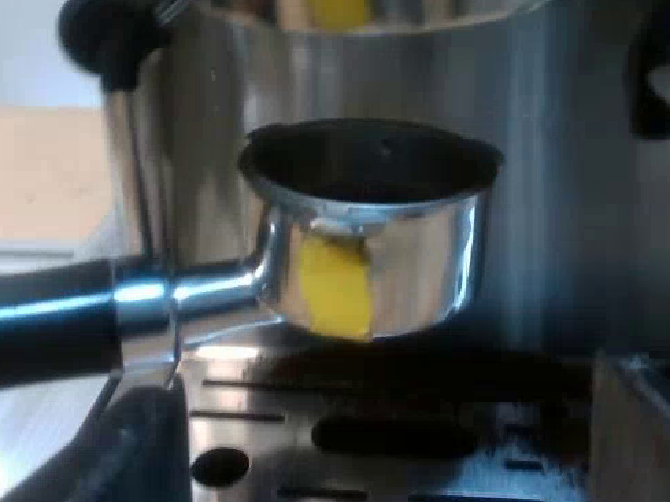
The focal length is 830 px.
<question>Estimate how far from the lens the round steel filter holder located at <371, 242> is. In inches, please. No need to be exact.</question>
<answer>It's 7 in away.</answer>
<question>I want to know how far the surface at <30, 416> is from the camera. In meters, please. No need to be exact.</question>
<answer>Roughly 0.32 m.</answer>
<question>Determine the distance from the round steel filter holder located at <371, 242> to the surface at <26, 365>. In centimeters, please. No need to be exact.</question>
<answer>Somewhere around 8 cm.</answer>
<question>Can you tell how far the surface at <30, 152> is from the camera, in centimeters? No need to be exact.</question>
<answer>About 65 cm from the camera.</answer>
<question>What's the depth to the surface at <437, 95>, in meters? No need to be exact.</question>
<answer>I'd estimate 0.27 m.</answer>
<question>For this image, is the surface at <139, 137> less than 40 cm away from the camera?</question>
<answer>Yes.</answer>
